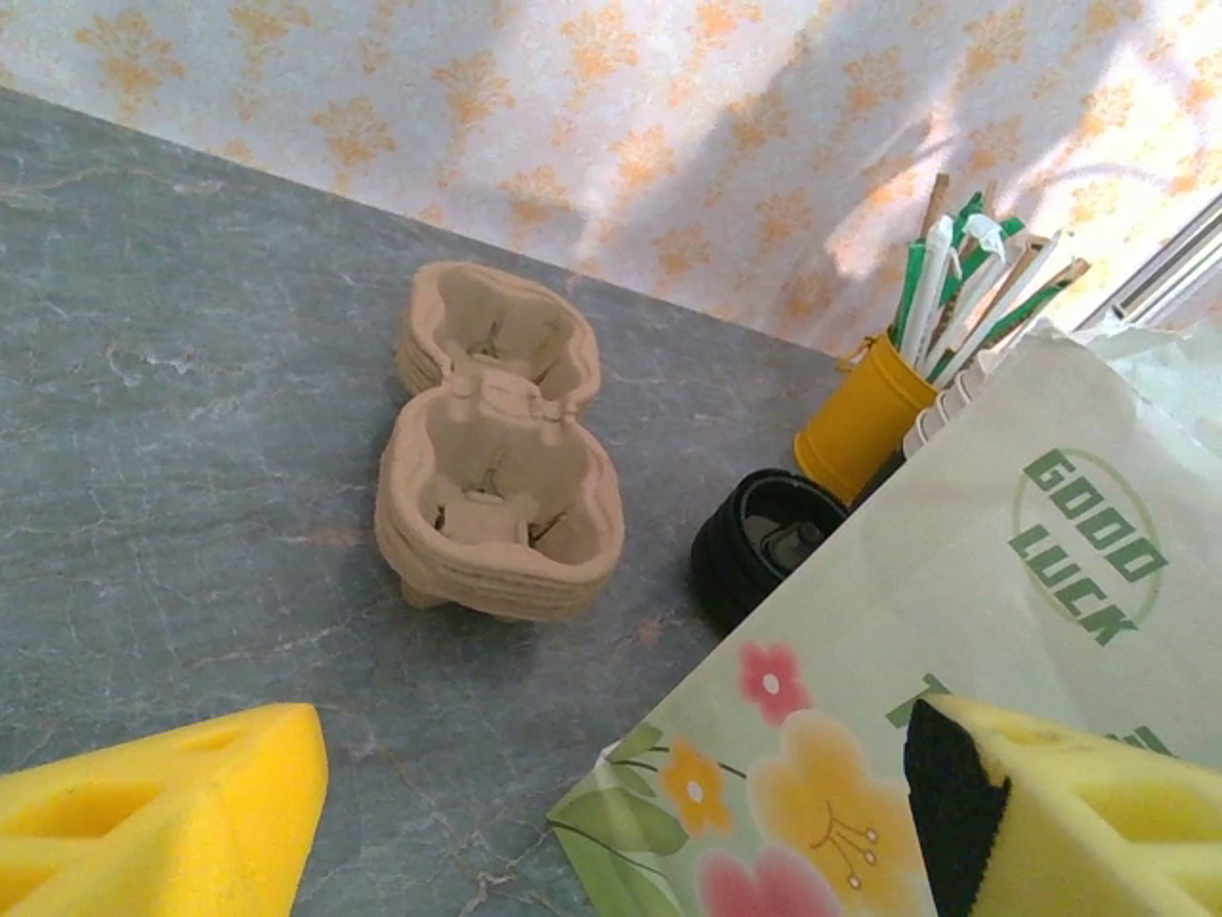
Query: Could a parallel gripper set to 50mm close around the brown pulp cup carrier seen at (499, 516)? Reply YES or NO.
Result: NO
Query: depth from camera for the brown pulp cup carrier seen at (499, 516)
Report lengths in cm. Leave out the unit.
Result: 36.2
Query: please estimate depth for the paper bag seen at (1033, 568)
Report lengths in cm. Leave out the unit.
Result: 14.7
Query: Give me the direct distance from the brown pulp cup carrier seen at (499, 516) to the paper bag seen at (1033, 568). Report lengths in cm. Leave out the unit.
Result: 25.4
